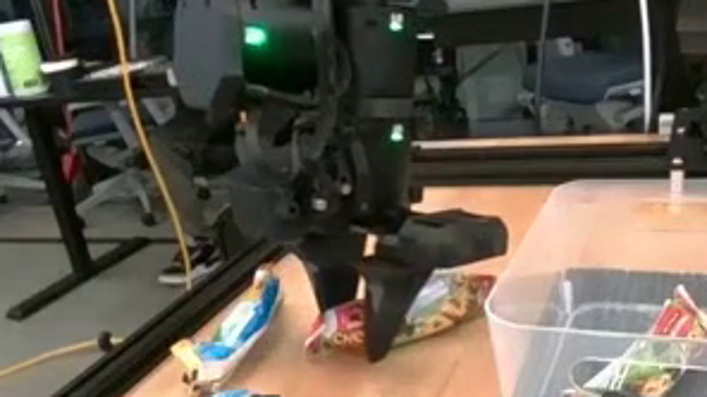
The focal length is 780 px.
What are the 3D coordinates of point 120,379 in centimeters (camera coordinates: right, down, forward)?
(-14.5, 11.3, 47.5)

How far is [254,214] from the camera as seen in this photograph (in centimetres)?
42.8

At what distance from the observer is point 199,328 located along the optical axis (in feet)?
1.794

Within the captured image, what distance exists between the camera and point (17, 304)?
3.257 m

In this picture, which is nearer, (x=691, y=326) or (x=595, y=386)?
(x=595, y=386)

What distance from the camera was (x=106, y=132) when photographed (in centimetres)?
317.3

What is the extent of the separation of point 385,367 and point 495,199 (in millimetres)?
309

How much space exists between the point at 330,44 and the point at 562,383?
20.4cm

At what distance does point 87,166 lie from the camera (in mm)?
3388

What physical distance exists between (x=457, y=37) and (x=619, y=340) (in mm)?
887

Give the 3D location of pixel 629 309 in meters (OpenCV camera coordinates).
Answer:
(0.176, 0.071, 0.485)

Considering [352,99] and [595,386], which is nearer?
[595,386]

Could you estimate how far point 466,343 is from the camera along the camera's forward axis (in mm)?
471

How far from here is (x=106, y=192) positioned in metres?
3.739

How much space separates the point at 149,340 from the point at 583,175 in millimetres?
463

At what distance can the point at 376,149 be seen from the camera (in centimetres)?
42.8

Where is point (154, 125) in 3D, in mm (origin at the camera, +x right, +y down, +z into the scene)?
(-679, -241, 2698)

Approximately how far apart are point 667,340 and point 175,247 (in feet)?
11.509

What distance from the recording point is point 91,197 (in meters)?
3.773

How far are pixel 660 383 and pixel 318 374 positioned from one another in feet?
0.725
